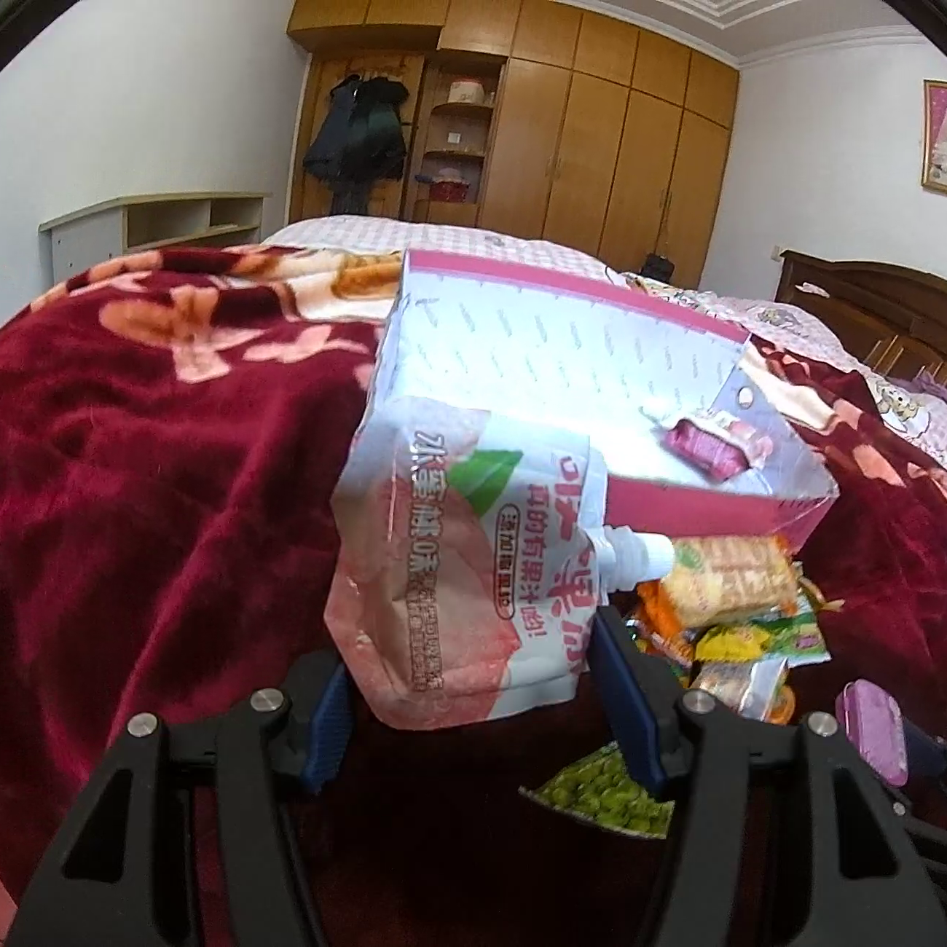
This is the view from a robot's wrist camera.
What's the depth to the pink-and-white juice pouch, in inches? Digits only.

3.7

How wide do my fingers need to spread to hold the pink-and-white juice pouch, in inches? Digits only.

2.5

